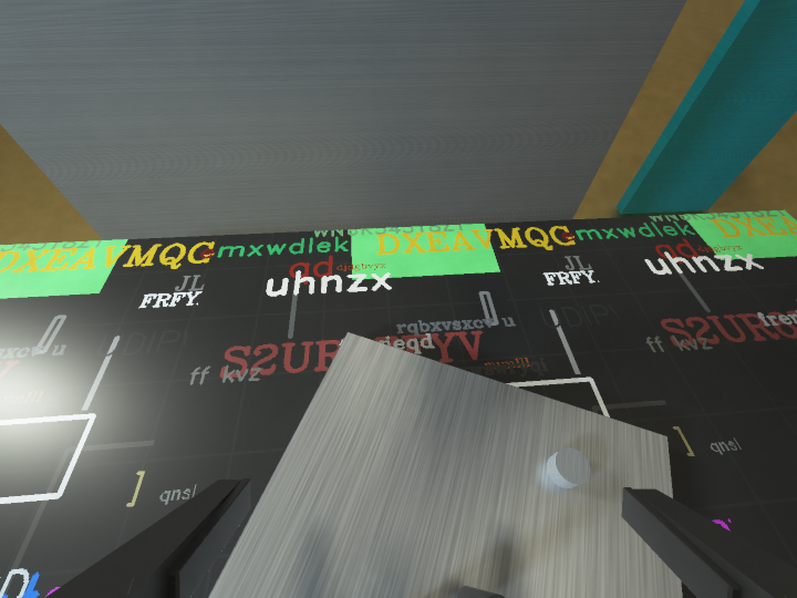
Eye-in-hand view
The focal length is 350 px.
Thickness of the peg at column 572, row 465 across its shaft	1.5 cm
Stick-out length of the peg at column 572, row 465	1.1 cm
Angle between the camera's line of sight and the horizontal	53°
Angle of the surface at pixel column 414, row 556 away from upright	90°
